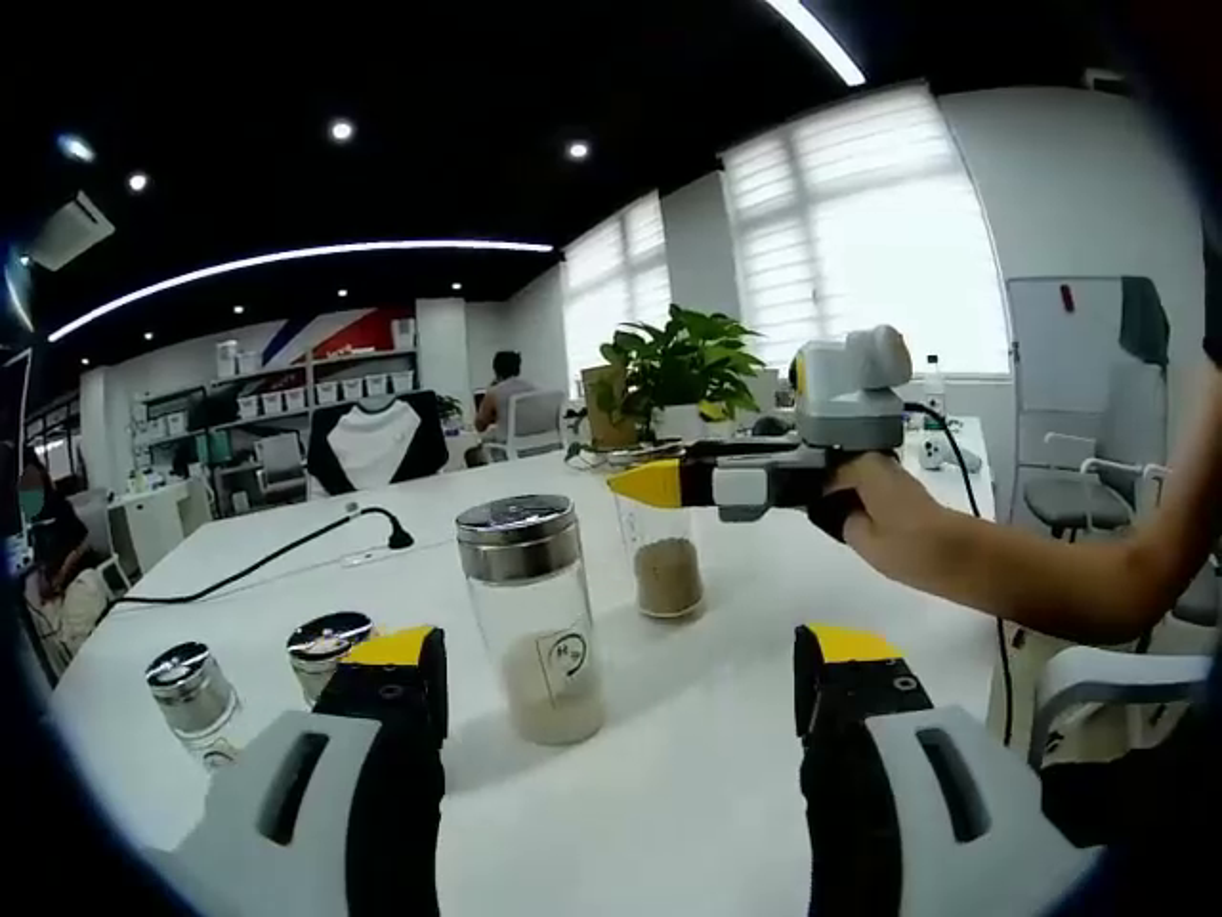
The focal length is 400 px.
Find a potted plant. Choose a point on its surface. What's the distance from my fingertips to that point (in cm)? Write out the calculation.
Where the fingertips would meet: at (616, 611), depth ≈ 12.4 cm
Potted plant: at (684, 371), depth ≈ 84.8 cm
Ahead = object depth − fingertip depth = 84.8 − 12.4 = 72.4 cm
Right of the fingertips ≈ 13.3 cm
Down from the fingertips ≈ -23.4 cm
Distance = √(ahead² + right² + down²) = √(72.4² + 13.3² + (-23.4)²) = 77.2 cm
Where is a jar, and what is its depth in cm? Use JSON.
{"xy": [520, 543], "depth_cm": 14.9}
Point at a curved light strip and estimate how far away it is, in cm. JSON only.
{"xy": [401, 243], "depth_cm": 282.0}
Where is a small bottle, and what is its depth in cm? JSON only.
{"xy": [936, 386], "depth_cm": 74.7}
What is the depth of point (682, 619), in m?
0.278
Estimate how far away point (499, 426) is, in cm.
264.4
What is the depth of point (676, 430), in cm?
87.8
